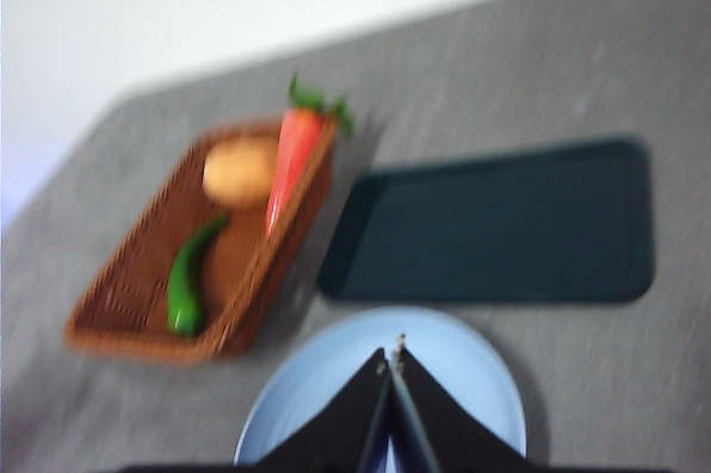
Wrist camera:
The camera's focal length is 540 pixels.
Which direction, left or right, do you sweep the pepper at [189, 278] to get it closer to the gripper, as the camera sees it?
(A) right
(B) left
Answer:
(A) right
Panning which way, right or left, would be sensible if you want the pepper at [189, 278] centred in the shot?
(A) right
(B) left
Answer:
(B) left
